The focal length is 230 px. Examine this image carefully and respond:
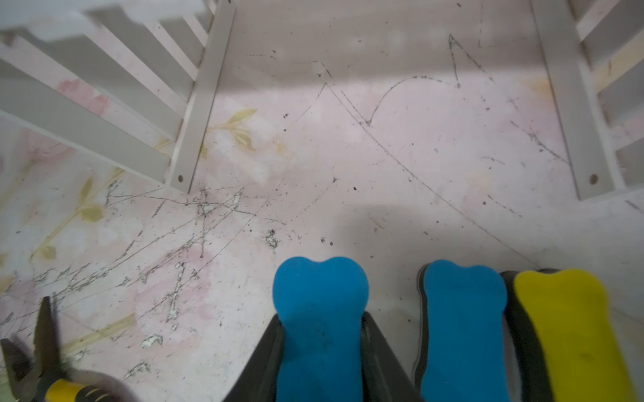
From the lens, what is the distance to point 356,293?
84mm

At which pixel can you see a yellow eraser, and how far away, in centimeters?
(571, 330), 10.3 centimeters

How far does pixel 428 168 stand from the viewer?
0.159 meters

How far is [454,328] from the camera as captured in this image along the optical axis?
0.372ft

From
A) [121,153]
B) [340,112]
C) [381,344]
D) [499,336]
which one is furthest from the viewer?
[340,112]

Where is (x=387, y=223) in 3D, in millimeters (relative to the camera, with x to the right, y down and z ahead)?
(47, 17, 154)

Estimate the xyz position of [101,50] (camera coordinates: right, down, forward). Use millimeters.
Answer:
(-128, -81, 133)

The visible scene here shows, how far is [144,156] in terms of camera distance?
160 mm

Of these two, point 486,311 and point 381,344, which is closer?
point 381,344

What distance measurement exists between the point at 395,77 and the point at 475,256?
0.455ft

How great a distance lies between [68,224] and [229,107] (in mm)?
185

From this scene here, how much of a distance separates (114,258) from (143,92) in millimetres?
133

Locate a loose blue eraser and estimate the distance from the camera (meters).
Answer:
[463,330], 0.112 meters

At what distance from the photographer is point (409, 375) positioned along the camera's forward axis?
0.127 meters

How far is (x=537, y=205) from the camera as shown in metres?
0.139

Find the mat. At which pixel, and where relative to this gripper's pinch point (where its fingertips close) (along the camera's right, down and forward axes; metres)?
(347, 156), offset (0.022, -0.080, 0.079)

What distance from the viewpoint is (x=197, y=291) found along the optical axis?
0.168m

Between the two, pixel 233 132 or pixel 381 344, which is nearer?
pixel 381 344

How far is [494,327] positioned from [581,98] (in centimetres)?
13.7

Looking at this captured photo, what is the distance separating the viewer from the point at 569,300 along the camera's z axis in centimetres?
10.6
